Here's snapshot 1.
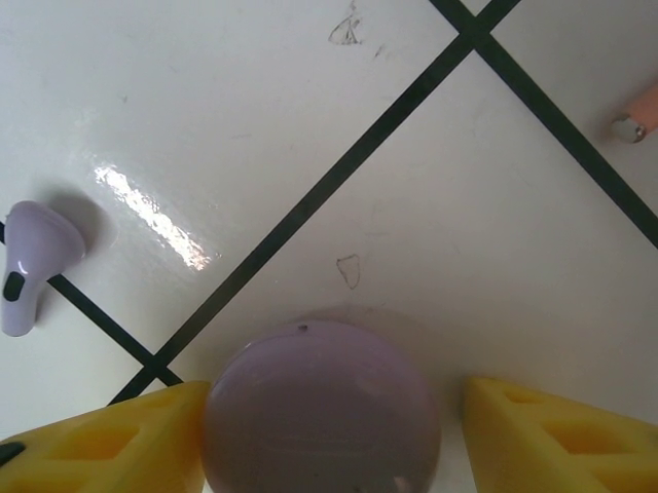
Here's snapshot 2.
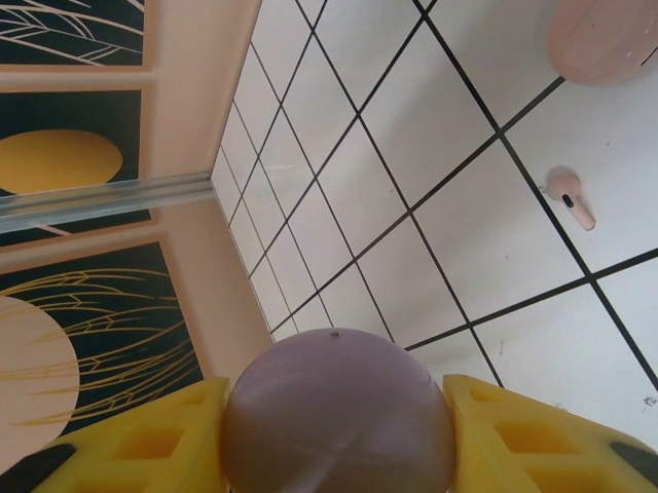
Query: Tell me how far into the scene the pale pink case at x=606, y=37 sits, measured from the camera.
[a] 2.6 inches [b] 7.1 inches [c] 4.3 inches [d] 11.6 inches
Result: [b] 7.1 inches
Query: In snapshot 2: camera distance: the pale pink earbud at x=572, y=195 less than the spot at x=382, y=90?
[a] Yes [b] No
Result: [a] Yes
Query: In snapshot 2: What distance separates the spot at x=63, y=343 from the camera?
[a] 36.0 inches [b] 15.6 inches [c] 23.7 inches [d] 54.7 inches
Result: [c] 23.7 inches
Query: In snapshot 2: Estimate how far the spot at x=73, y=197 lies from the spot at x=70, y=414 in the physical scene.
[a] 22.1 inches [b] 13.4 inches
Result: [b] 13.4 inches
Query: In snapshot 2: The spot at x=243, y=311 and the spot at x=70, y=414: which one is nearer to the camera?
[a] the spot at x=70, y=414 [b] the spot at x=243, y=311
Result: [a] the spot at x=70, y=414
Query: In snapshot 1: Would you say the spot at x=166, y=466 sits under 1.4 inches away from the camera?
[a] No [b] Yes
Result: [a] No
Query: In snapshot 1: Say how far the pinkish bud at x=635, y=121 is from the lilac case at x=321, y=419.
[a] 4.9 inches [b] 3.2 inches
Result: [b] 3.2 inches
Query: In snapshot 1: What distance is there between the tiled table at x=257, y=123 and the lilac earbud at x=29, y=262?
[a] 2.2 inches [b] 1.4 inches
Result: [a] 2.2 inches
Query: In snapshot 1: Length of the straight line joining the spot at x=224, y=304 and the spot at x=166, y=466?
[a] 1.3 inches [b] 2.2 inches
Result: [a] 1.3 inches
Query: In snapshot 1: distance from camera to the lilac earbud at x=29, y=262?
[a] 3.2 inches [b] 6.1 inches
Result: [a] 3.2 inches
